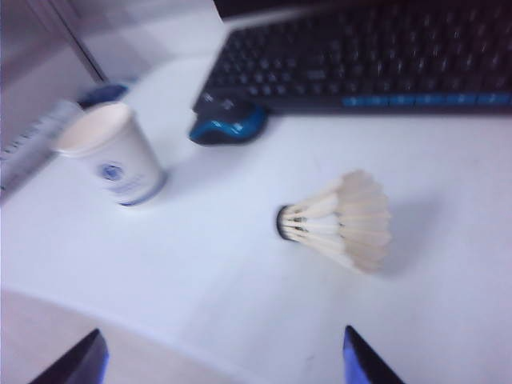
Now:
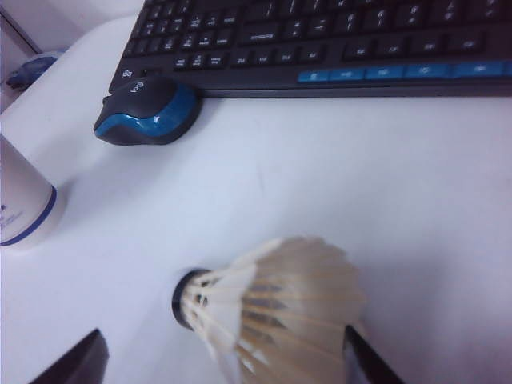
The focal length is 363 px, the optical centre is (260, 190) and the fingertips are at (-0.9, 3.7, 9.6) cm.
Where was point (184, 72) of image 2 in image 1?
[256, 98]
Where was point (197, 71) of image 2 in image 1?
[266, 97]
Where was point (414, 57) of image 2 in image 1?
[421, 91]
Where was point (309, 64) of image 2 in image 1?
[350, 94]
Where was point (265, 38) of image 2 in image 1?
[319, 77]
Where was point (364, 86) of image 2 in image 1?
[388, 109]
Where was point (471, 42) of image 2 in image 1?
[456, 84]
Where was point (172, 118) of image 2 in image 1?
[252, 126]
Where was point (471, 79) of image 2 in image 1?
[456, 106]
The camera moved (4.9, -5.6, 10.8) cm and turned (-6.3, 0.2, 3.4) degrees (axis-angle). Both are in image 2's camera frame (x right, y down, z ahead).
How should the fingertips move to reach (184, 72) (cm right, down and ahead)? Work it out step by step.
Same point in image 1: (256, 98)
Lens distortion: small
Corrected for the turn = (256, 98) rotated by (6.3, -0.2, -3.4) degrees = (248, 55)
Parallax in x = 248 - 184 = 64 px
Pixels from centre = 248 - 260 = -12 px
Depth = (focal length · move right - pixels from centre · move ahead) / parallax = (363 · 4.9 - (-12) · 10.8) / 64 = (1778.7 - (-129.6)) / 64 = 1908.3 / 64 = 29.8 cm
Right of the camera = (x - centre x) · depth / focal length = (184 - 260) · 29.8 / 363 = -6.2 cm
Down from the camera = (y - centre y) · depth / focal length = (72 - 190) · 29.8 / 363 = -9.7 cm
Offset = (right, down, depth) - fingertips = (-6.2, -9.7, 29.8) - (-0.9, 3.7, 9.6) = (-5.3, -13.4, 20.2) cm
Between the fingers? no
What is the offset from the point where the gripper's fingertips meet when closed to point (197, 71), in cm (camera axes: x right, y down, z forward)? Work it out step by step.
Same point in image 1: (266, 97)
Lens distortion: small
Corrected for the turn = (266, 97) rotated by (6.3, -0.2, -3.4) degrees = (258, 53)
Parallax in x = 258 - 197 = 61 px
Pixels from centre = 258 - 260 = -2 px
Depth = (focal length · move right - pixels from centre · move ahead) / parallax = (363 · 4.9 - (-2) · 10.8) / 61 = (1778.7 - (-21.6)) / 61 = 1800.3 / 61 = 29.5 cm
Right of the camera = (x - centre x) · depth / focal length = (197 - 260) · 29.5 / 363 = -5.1 cm
Down from the camera = (y - centre y) · depth / focal length = (71 - 190) · 29.5 / 363 = -9.7 cm
Offset = (right, down, depth) - fingertips = (-5.1, -9.7, 29.5) - (-0.9, 3.7, 9.6) = (-4.2, -13.4, 19.9) cm
Between the fingers? no
